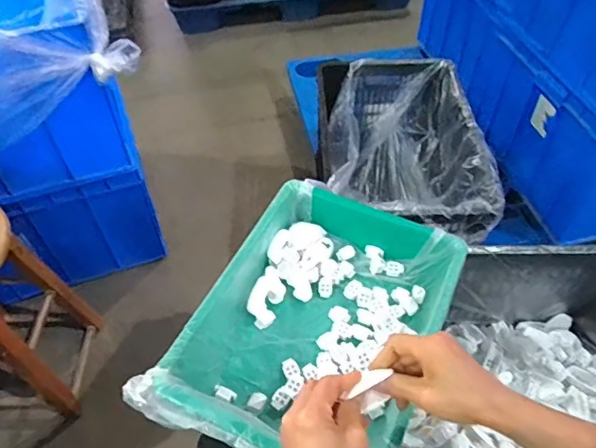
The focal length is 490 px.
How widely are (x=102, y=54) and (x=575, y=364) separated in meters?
1.003

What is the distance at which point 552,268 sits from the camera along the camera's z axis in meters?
0.748

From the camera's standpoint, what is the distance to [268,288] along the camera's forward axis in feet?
2.165

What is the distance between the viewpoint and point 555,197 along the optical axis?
1.486m

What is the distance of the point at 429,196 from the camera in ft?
4.371

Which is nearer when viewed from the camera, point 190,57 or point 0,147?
point 0,147

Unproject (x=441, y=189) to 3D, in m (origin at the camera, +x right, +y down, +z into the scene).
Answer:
(0.375, -0.088, 1.279)

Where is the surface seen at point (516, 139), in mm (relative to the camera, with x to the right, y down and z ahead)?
(640, -244, 1437)

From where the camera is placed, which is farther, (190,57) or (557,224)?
(190,57)

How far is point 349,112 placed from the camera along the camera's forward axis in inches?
51.92

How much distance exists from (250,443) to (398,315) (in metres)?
0.257

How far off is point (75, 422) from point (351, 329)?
873 mm

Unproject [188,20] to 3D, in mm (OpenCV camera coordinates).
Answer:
(-473, -881, 2183)

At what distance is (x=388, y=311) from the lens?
64.4 cm

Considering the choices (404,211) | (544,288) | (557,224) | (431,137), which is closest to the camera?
(544,288)

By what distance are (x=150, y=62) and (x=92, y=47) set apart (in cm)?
121.3

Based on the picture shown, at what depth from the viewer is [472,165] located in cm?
109.4

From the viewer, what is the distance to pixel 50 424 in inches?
45.74

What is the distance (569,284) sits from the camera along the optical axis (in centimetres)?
78.6

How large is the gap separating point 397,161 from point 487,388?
1.063 m

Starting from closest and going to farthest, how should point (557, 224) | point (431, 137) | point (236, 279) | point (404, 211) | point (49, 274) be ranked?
point (236, 279)
point (404, 211)
point (49, 274)
point (431, 137)
point (557, 224)

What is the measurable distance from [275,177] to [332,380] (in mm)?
1309

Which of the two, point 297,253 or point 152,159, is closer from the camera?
point 297,253
